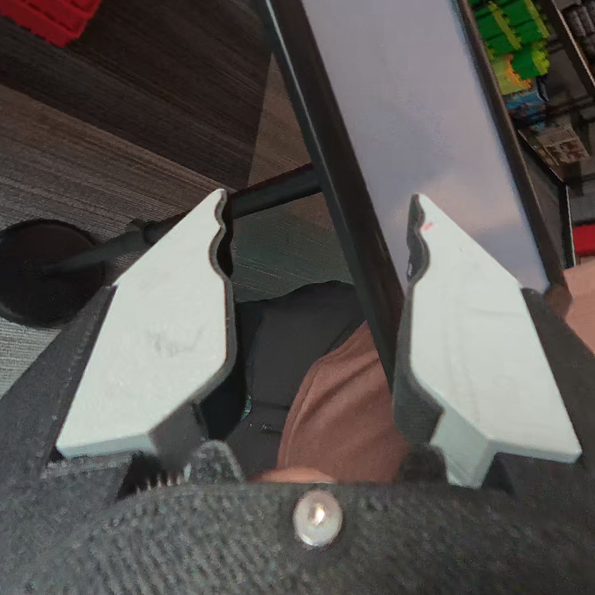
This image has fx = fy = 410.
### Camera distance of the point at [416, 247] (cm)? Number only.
10

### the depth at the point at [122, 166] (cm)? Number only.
110

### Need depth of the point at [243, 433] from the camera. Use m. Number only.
0.56

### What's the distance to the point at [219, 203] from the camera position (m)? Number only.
0.12

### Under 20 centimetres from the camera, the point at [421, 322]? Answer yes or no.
Yes.

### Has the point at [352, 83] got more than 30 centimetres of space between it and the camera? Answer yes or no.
No.

